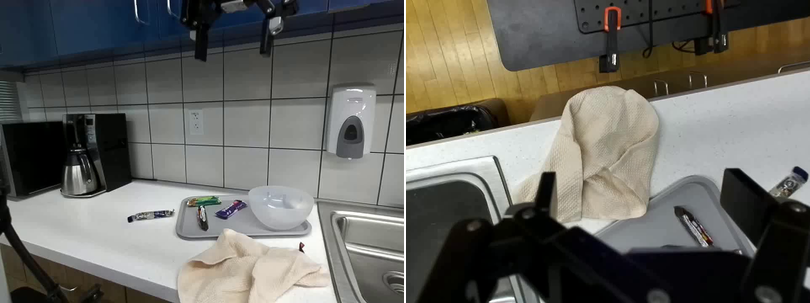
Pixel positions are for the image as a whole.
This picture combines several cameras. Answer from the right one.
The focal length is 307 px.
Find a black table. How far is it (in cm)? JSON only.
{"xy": [545, 38], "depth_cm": 55.1}
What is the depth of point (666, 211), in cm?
65.2
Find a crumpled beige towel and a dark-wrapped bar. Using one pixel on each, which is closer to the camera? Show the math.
Crumpled beige towel: pixel (612, 155), depth ≈ 58.6 cm
Dark-wrapped bar: pixel (693, 226), depth ≈ 65.4 cm
Compare the depths: 58.6 < 65.4
Closer to the camera: crumpled beige towel
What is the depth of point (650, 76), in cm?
133.9
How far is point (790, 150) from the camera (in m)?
0.636
